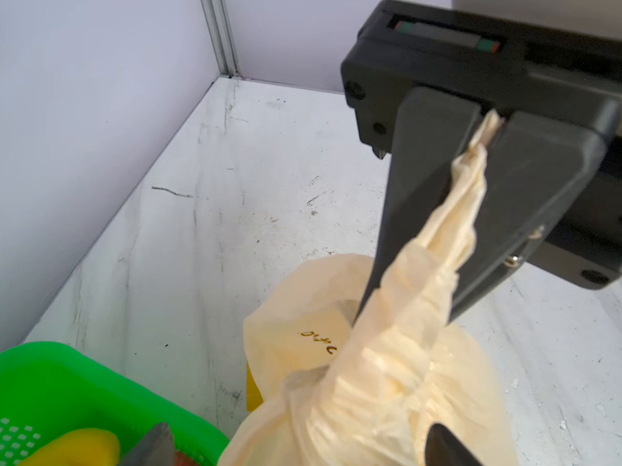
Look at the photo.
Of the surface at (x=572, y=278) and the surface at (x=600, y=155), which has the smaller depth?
The surface at (x=600, y=155)
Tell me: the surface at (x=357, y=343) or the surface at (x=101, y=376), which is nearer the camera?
The surface at (x=357, y=343)
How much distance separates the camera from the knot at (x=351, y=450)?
7.0 centimeters
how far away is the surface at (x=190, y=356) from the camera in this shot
36.6 centimeters
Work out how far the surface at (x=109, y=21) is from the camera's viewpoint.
44.9 centimeters
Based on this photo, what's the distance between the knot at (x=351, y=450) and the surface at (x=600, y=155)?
8.1 centimeters
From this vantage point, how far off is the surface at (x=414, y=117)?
9.5 centimeters
